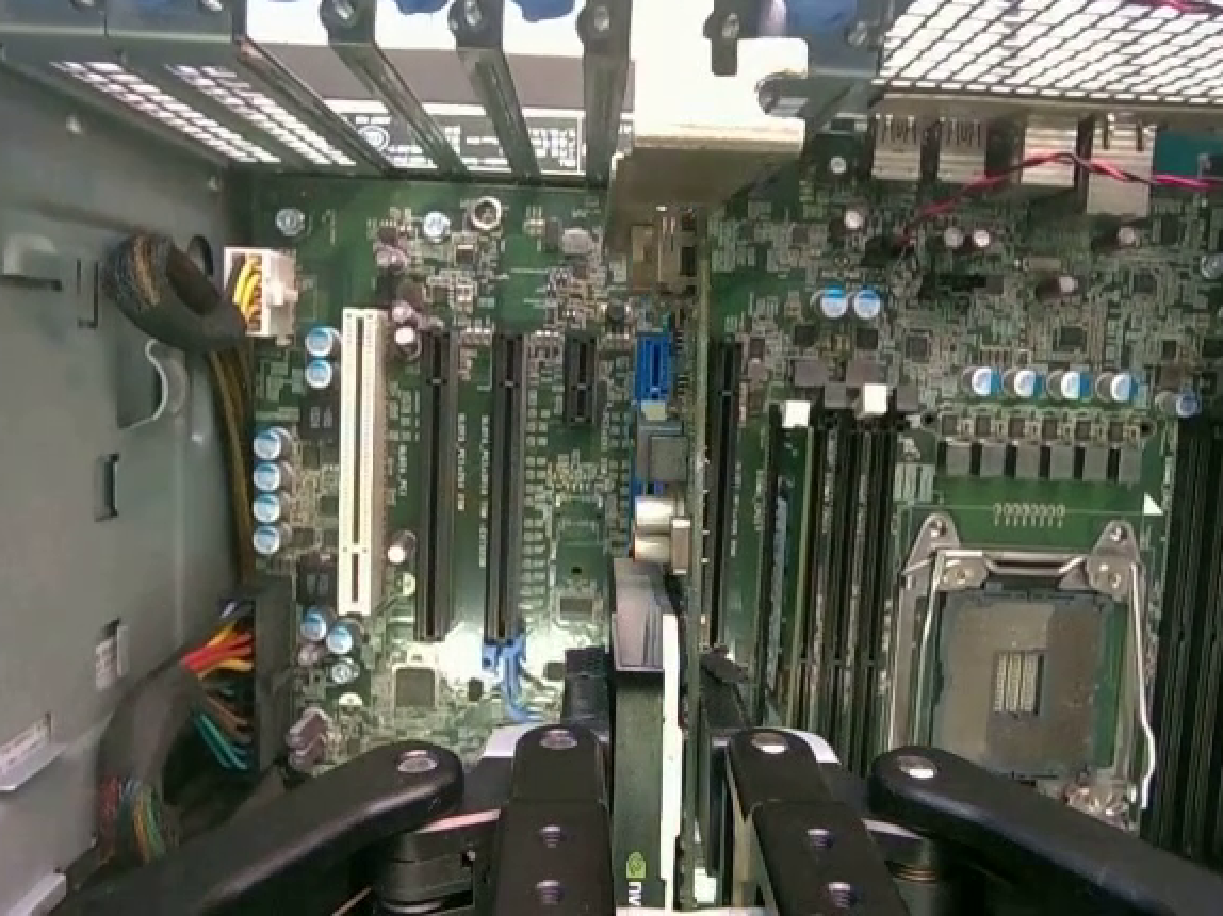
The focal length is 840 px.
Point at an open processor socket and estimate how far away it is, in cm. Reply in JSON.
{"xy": [1028, 659], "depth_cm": 25.3}
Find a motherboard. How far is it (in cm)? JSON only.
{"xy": [569, 469], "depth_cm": 24.7}
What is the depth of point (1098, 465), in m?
0.242
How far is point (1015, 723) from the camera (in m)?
0.254
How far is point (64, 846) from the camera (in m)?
0.173
